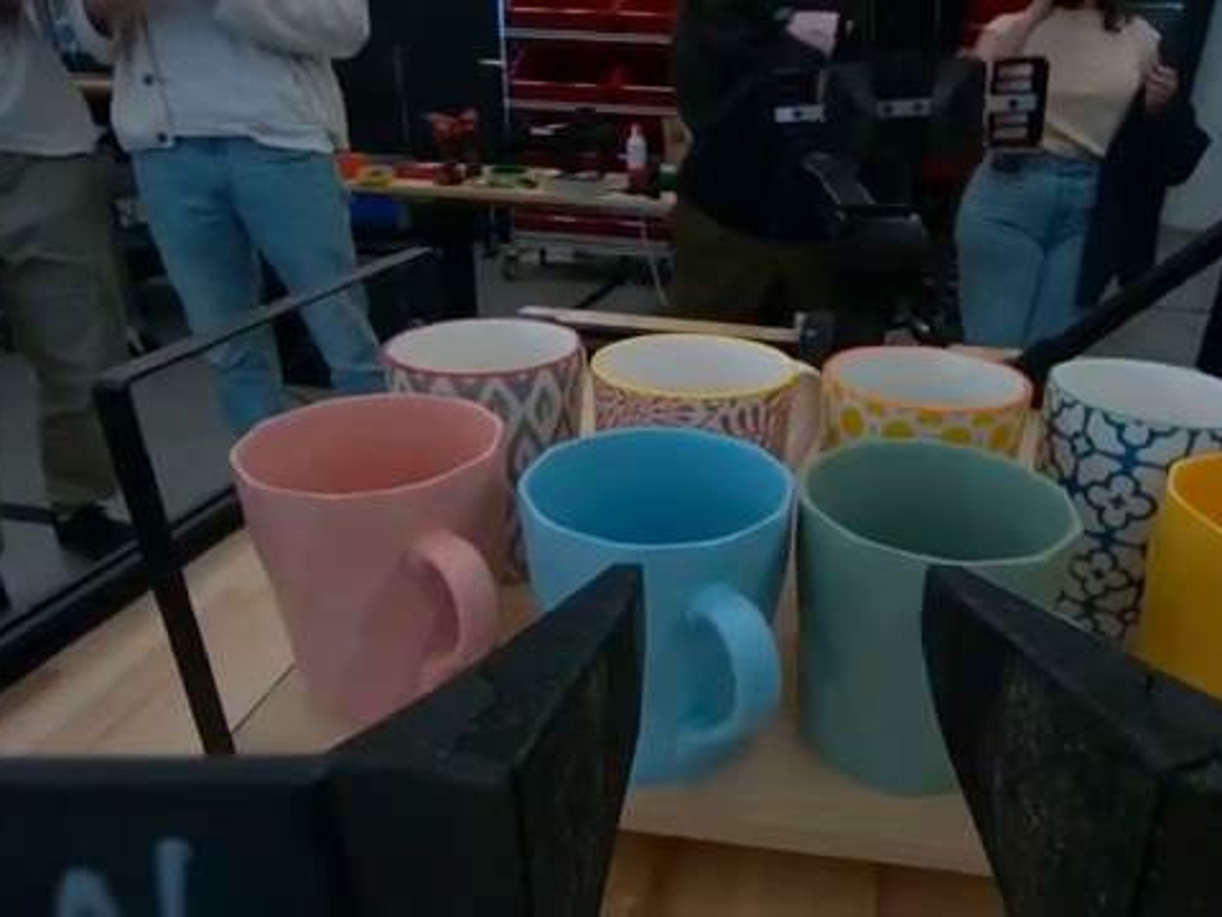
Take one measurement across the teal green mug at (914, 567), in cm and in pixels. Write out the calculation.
Real span ≈ 12.3 cm
Edges: (821, 755), (974, 449)
Span in pixels = √((974 − 821)² + (755 − 449)²) = 342 px
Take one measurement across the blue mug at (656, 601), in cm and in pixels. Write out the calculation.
Real span ≈ 12.4 cm
Edges: (656, 429), (656, 783)
Span in pixels = 783 − 429 = 354 px
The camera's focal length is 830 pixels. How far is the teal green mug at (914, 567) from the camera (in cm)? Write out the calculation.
Depth = focal length × real span / span in pixels = 830 × 12.3 / 342 = 29.9 cm
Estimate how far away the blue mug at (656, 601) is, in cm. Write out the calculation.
Depth = focal length × real span / span in pixels = 830 × 12.4 / 354 = 29.1 cm
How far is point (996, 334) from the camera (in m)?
2.388
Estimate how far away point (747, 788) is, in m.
0.279
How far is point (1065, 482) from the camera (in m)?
0.346
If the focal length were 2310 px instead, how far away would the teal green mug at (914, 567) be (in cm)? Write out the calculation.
Depth = focal length × real span / span in pixels = 2310 × 12.3 / 342 = 83.1 cm
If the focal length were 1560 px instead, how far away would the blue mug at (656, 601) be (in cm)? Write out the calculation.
Depth = focal length × real span / span in pixels = 1560 × 12.4 / 354 = 54.6 cm
